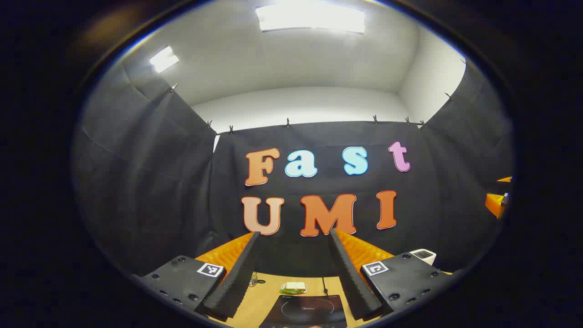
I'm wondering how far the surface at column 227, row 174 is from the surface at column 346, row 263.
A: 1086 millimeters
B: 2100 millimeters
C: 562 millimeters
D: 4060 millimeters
A
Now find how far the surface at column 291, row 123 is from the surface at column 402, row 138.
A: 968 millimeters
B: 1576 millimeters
A
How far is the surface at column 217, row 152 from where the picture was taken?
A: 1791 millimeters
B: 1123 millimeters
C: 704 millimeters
B
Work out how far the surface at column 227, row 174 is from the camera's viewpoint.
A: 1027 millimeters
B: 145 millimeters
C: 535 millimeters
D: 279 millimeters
A
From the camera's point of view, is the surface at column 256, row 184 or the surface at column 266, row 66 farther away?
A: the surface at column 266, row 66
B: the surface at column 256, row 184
A
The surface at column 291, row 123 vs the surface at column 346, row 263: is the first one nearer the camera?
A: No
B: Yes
A
